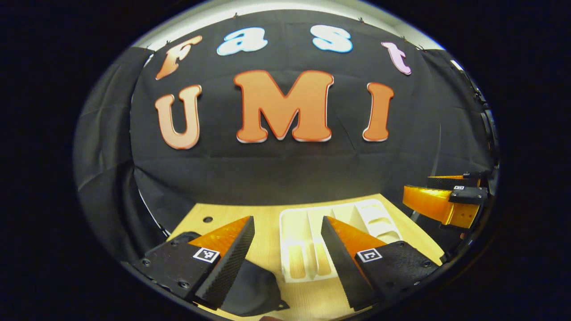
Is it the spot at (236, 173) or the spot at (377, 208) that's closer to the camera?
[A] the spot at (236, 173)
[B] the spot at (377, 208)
B
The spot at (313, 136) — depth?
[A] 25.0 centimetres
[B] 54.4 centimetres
B
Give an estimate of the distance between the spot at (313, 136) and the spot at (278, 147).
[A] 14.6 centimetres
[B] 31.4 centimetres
A
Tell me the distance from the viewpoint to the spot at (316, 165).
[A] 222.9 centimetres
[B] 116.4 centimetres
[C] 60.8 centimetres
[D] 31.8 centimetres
C
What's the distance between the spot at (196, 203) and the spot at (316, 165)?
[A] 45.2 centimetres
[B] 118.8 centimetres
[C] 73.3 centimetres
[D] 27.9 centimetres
C
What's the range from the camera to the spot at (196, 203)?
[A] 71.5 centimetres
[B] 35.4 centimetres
A
